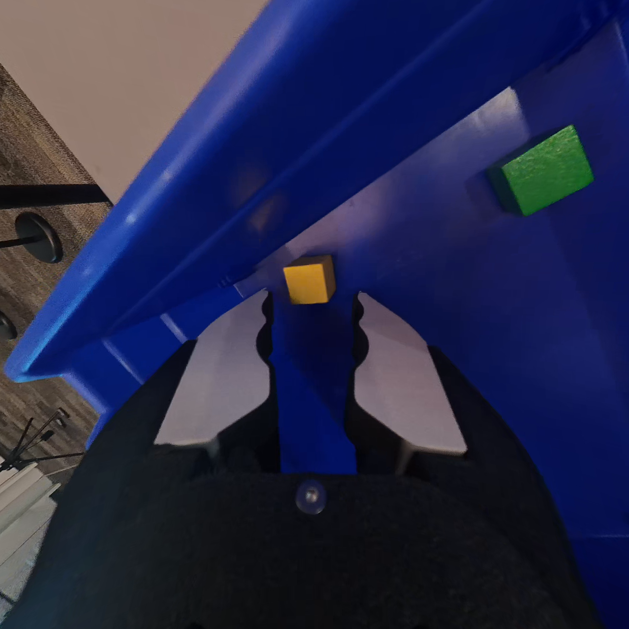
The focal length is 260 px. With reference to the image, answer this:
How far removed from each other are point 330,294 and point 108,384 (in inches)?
3.87

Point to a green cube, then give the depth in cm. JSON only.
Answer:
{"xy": [544, 170], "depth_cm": 8.7}

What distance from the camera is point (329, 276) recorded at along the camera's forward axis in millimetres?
131

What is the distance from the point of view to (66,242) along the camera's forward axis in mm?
1258

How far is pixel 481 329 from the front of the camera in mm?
136

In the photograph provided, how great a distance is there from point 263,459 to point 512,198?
153mm

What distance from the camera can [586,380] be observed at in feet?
0.433

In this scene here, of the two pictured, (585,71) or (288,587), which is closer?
(288,587)

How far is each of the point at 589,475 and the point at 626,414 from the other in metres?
0.048

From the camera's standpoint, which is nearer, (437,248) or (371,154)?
(371,154)

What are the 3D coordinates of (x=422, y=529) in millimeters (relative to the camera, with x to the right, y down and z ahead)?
(19, 37, 45)

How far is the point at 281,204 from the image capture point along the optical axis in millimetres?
77

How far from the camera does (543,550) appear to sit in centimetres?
4.7

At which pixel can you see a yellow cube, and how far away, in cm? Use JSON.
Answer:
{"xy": [310, 279], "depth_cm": 12.6}

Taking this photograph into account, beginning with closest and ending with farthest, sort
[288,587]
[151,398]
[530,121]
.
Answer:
[288,587], [151,398], [530,121]

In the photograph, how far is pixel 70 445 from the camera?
2386 millimetres

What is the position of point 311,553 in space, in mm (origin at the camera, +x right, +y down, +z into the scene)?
(-1, 39, 43)

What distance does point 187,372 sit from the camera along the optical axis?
7.9 cm
